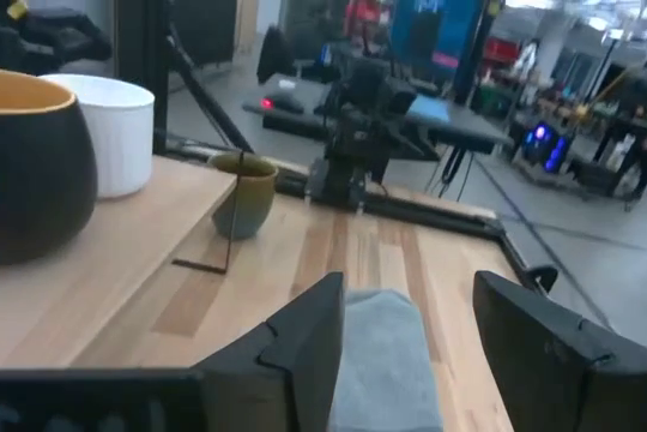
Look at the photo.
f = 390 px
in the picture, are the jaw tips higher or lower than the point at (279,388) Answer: Higher.
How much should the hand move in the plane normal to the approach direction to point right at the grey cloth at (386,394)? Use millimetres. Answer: 4 millimetres to the right; 258 millimetres down.
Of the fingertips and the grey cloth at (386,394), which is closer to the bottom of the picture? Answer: The grey cloth at (386,394).
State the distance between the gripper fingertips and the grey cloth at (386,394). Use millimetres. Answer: 338 millimetres.
